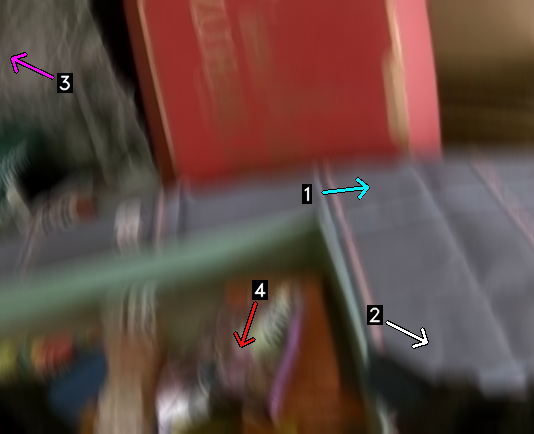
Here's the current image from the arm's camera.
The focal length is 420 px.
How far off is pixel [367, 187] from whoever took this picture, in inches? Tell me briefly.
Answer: The depth is 14.4 in.
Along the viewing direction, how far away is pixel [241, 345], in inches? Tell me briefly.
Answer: Its depth is about 7.7 in.
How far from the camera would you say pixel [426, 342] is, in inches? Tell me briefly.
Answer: Its depth is about 9.6 in.
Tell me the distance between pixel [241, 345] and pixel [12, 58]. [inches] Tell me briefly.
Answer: Best guess: 38.7 in.
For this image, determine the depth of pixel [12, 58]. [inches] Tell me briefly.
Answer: It's roughly 32.7 in from the lens.
